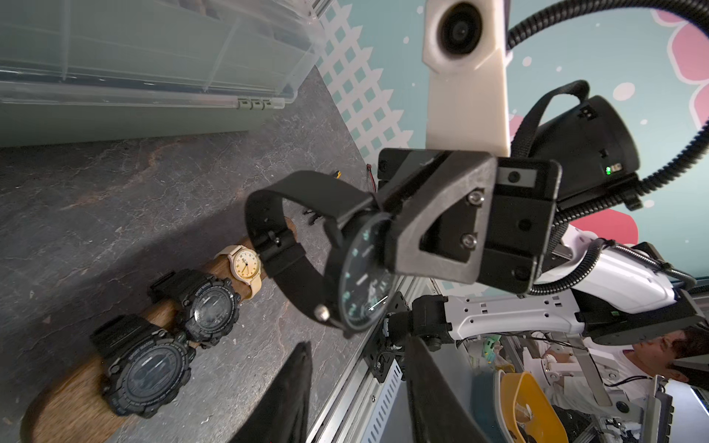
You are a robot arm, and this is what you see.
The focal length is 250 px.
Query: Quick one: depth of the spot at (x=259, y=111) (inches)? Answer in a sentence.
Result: I'd estimate 14.2in.
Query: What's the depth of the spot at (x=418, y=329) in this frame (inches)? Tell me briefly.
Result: Roughly 18.3in from the viewpoint.
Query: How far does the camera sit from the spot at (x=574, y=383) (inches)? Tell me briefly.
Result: 41.2in, roughly.
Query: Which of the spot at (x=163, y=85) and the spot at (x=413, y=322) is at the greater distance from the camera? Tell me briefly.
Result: The spot at (x=413, y=322), I'd say.
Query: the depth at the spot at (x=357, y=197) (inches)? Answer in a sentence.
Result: The camera is 3.1in from the spot at (x=357, y=197).
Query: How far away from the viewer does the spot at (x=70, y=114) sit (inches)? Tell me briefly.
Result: 8.1in, roughly.
